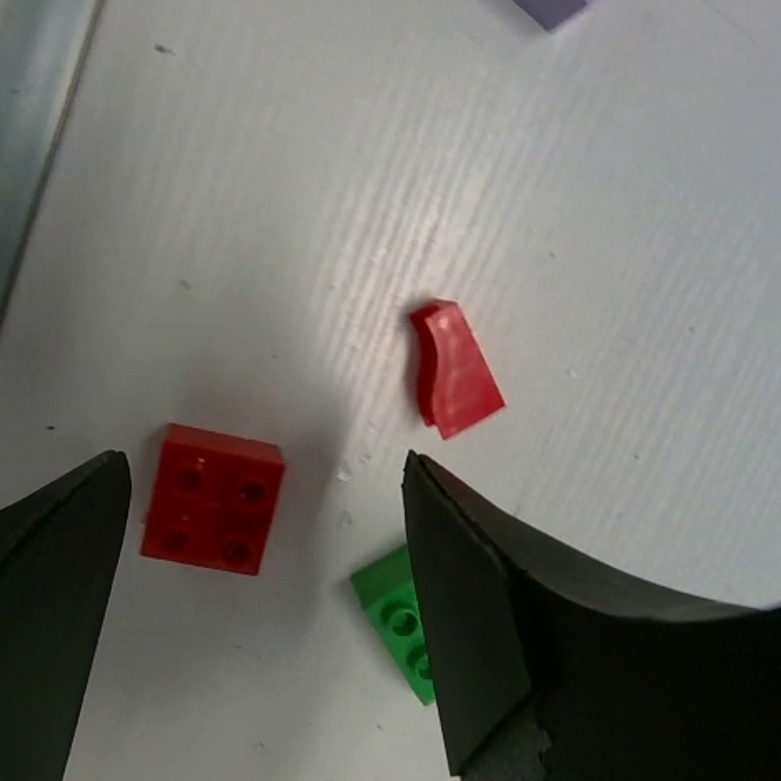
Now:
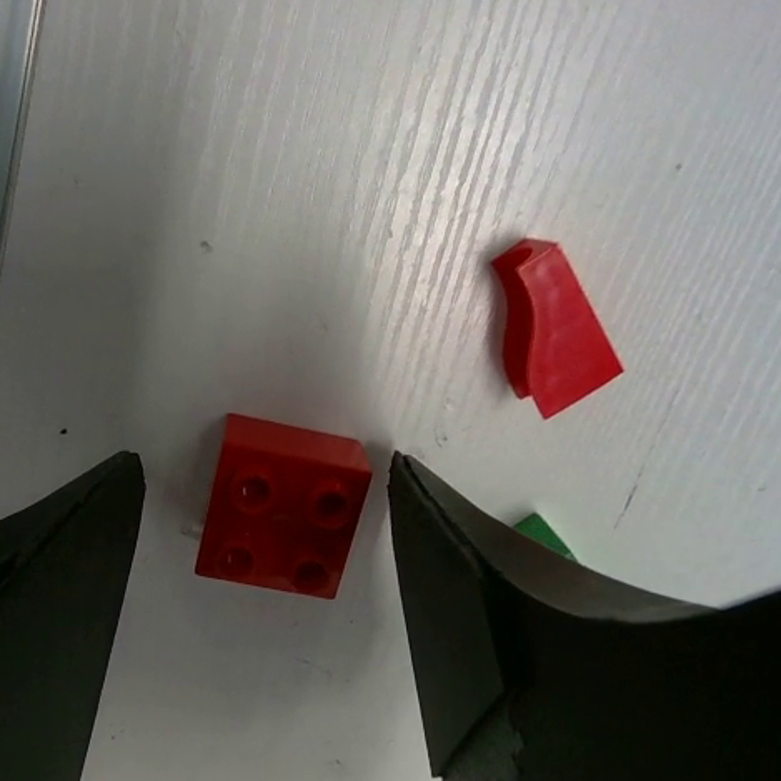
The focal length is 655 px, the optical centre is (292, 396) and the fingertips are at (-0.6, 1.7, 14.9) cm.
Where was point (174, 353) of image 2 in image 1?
[147, 370]
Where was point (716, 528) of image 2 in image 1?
[584, 546]
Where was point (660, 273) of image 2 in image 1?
[538, 335]
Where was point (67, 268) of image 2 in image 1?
[68, 294]
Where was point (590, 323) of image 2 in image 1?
[480, 366]
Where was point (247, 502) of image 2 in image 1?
[183, 491]
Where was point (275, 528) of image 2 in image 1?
[207, 513]
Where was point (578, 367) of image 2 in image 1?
[471, 400]
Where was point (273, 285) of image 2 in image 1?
[236, 320]
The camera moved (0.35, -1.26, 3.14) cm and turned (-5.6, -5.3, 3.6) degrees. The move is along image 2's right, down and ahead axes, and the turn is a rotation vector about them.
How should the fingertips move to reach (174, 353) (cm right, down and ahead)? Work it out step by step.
In image 1: (147, 370)
Lens distortion: small
With the camera's turn undone = (147, 370) rotated by (5.6, 5.3, -3.6) degrees = (205, 314)
Shift in y = 314 - 353 = -39 px
Pixels from centre = 314 - 396 = -82 px
Depth = (focal length · move down - pixels from centre · move ahead) / shift = (655 · (-1.26) - (-82) · 3.14) / (-39) = (-825.3 - (-257.48)) / (-39) = -567.82 / (-39) = 14.6 cm
Right of the camera = (x - centre x) · depth / focal length = (174 - 292) · 14.6 / 655 = -2.6 cm
Down from the camera = (y - centre y) · depth / focal length = (353 - 396) · 14.6 / 655 = -1.0 cm
Offset = (right, down, depth) - fingertips = (-2.6, -1.0, 14.6) - (-0.6, 1.7, 14.9) = (-2.0, -2.7, -0.3) cm
Is that point where the fingertips would close? no
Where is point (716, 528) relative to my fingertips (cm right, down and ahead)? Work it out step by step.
In image 1: (584, 546)
Lens distortion: small
With the camera's turn undone = (584, 546) rotated by (5.6, 5.3, -3.6) degrees = (662, 464)
Shift in y = 464 - 528 = -64 px
Pixels from centre = 464 - 396 = 68 px
Depth = (focal length · move down - pixels from centre · move ahead) / shift = (655 · (-1.26) - 68 · 3.14) / (-64) = (-825.3 - 213.52) / (-64) = -1038.82 / (-64) = 16.2 cm
Right of the camera ≈ 10.7 cm
Down from the camera ≈ 3.3 cm
Offset = (right, down, depth) - fingertips = (10.7, 3.3, 16.2) - (-0.6, 1.7, 14.9) = (11.3, 1.6, 1.3) cm
Is that point where the fingertips would close? no
